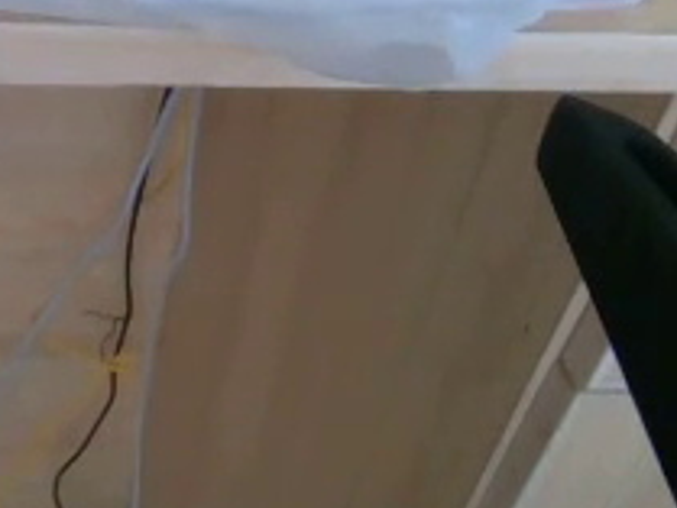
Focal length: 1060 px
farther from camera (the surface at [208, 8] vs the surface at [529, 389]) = The surface at [529, 389].
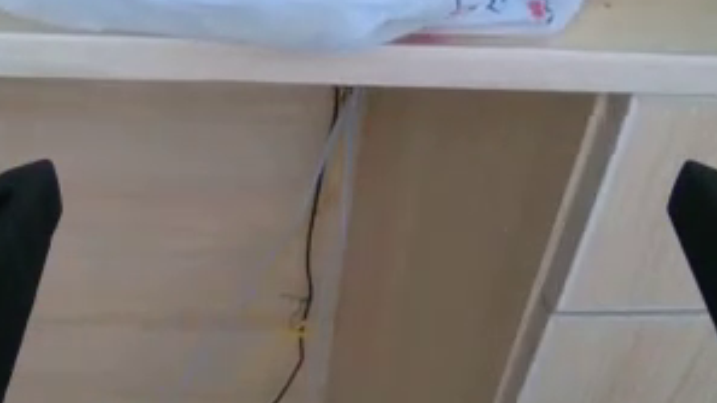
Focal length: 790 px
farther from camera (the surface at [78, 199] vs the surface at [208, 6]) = The surface at [78, 199].
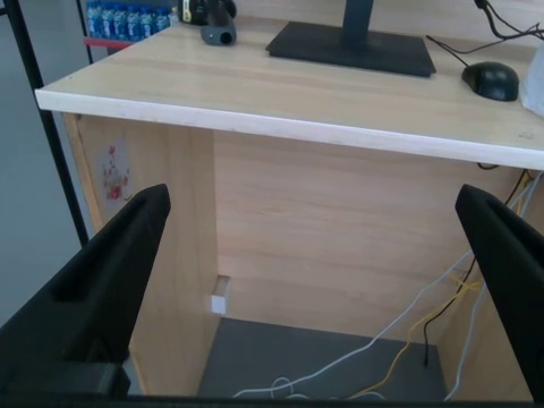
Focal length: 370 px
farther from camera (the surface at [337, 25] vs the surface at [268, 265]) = The surface at [268, 265].
